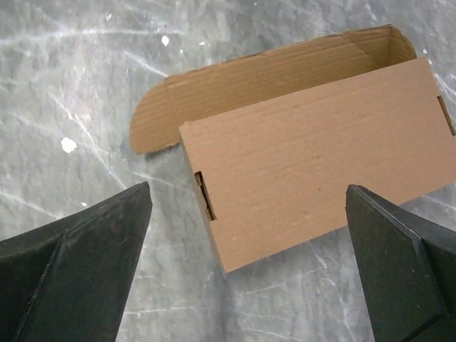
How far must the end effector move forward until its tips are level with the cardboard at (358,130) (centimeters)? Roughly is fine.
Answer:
7 centimeters
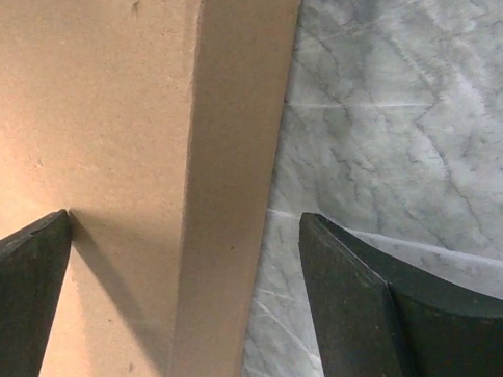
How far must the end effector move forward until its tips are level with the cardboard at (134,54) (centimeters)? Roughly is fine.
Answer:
1 centimeter
